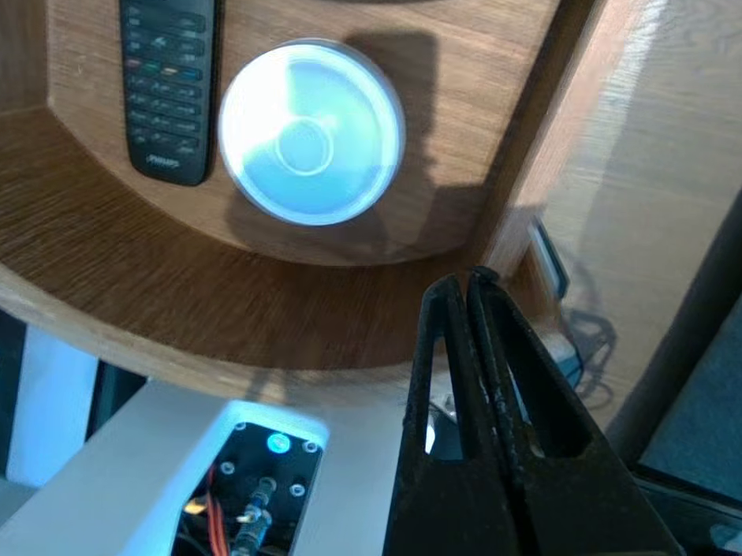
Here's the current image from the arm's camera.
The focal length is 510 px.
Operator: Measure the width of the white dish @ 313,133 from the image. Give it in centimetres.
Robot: 8.1 centimetres
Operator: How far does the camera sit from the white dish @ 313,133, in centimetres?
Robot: 22.2 centimetres
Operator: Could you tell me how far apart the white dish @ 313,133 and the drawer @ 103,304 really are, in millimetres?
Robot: 125 millimetres
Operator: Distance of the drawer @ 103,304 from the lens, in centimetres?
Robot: 23.4 centimetres
